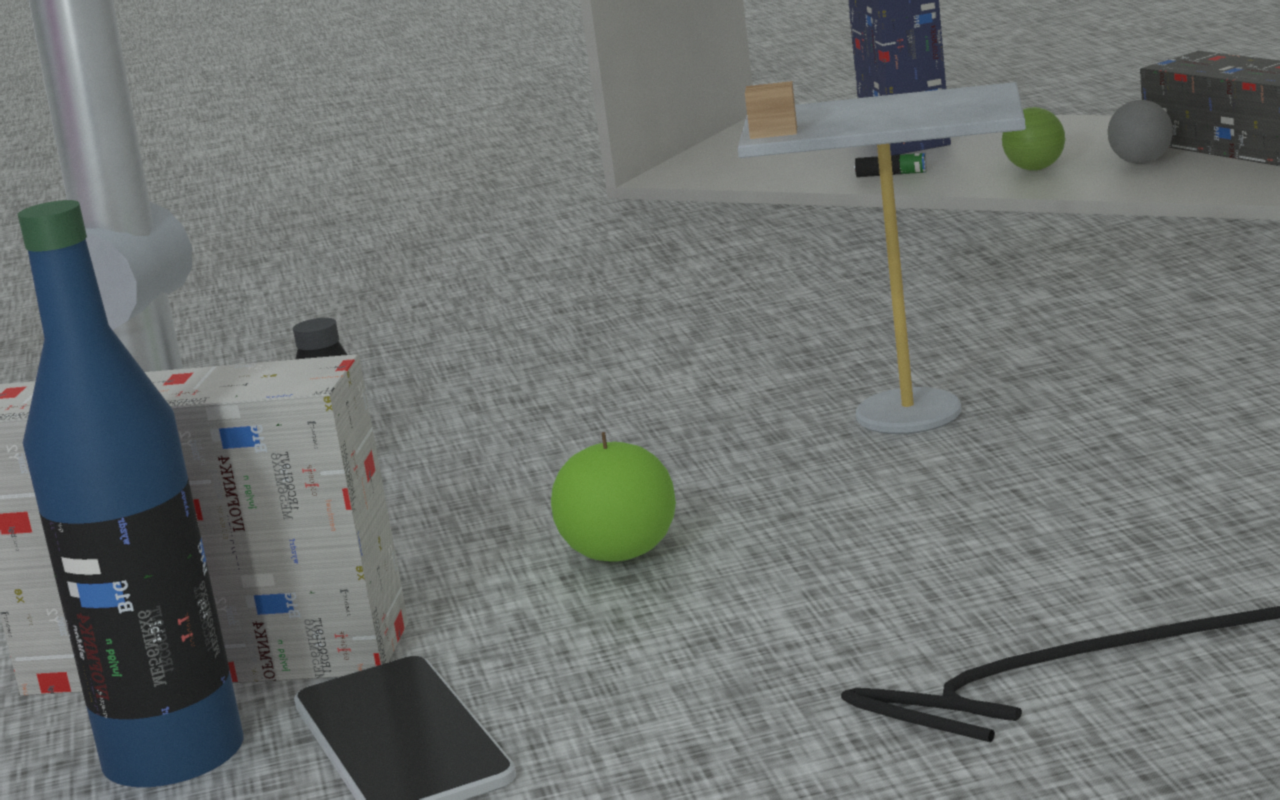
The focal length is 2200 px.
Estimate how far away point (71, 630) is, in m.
1.125
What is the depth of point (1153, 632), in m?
1.144
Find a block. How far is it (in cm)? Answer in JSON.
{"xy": [771, 110], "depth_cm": 139.5}
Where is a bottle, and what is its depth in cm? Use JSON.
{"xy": [121, 530], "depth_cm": 109.1}
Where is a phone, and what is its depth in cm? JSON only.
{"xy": [403, 735], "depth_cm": 113.9}
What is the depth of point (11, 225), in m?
2.364
